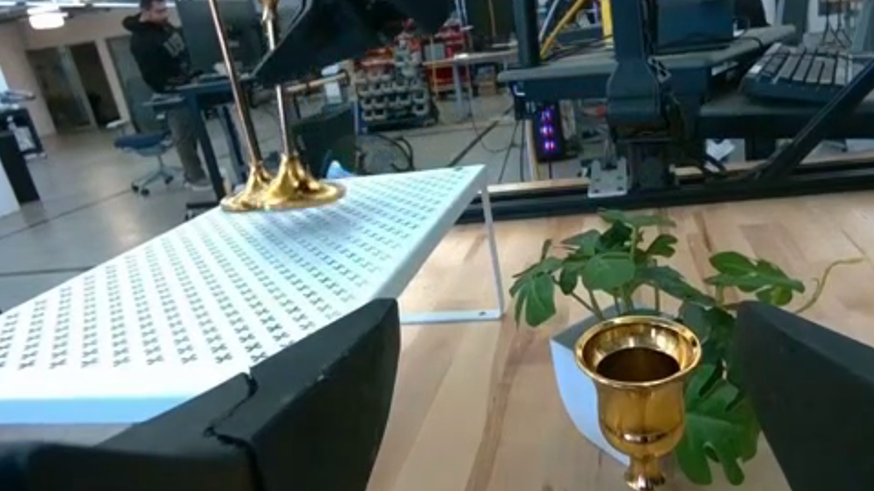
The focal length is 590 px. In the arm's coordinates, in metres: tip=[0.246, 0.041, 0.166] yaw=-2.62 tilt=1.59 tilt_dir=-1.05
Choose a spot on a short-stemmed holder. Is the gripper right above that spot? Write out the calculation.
Short-stemmed holder: pixel (637, 380)
Going straight down, the gripper lands: below the image
Offset right in the image ~ 0.017 m
Offset up in the image ~ 0.044 m
Image right, in the arm's axes = (cos(yaw), sin(yaw)) = (cos(-2.62), sin(-2.62)) = (-0.867, -0.498)
Image up, in the arm's axes = (-sin(yaw), cos(yaw)) = (0.498, -0.867)
Move = offset right * image right + offset up * image up = 0.017 * (-0.867, -0.498) + 0.044 * (0.498, -0.867) = (0.007, -0.047) m
Goal = tip + move = (0.246, 0.041) + (0.007, -0.047) = (0.253, -0.006) m
Distance to move = sqrt(0.007**2 + (-0.047)**2) = 0.048 m
Lined up (within 0.02 m)? 0.048 >= 0.02, so no
